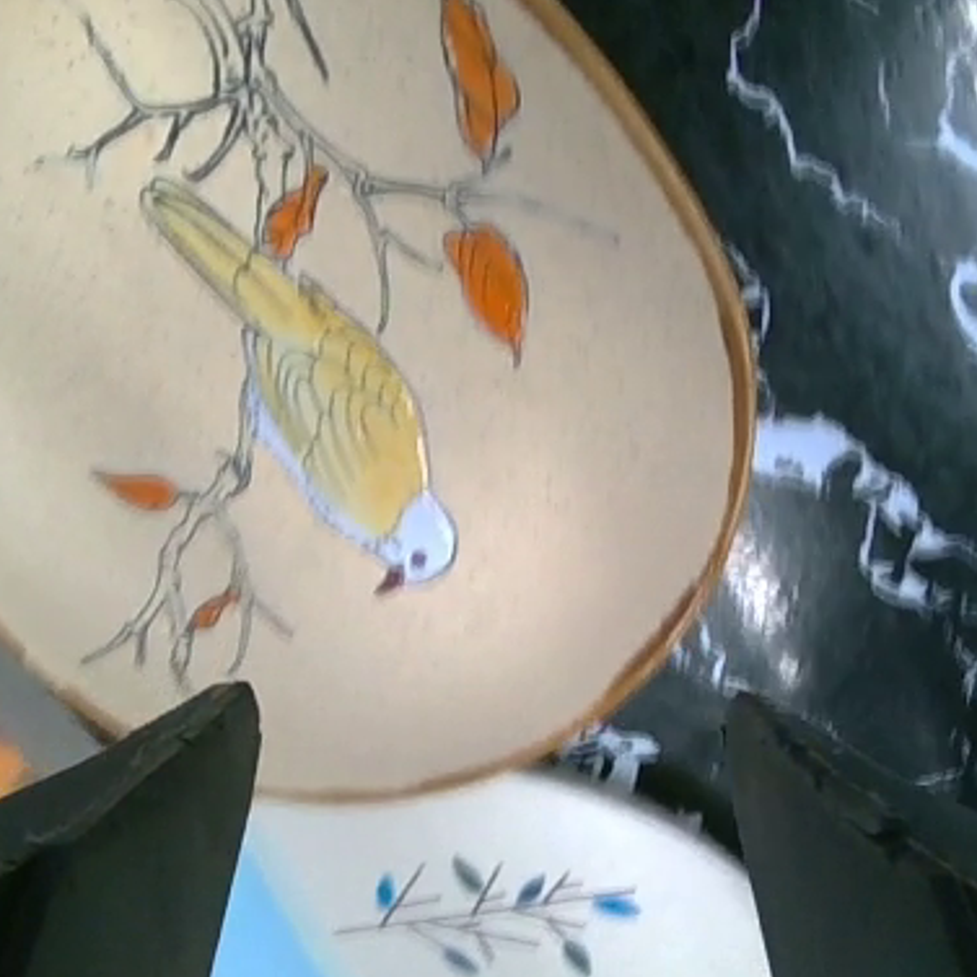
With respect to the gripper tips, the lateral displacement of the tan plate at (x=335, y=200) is 3.3 centimetres to the left.
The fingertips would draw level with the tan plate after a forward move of 10.9 centimetres.
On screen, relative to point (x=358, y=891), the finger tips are higher.
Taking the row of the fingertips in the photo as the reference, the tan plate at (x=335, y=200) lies above it.
